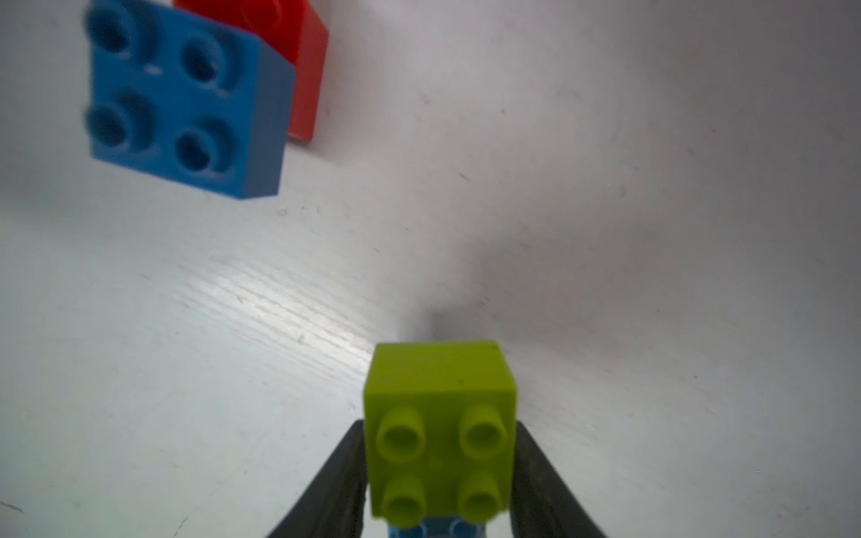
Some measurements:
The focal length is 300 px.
My fingers need to get to the lime green studded plastic brick located at (442, 372). Left or right, up or down, forward or back, by how much each, in inches? 0.1 to the right; 1.4 up; 0.3 back
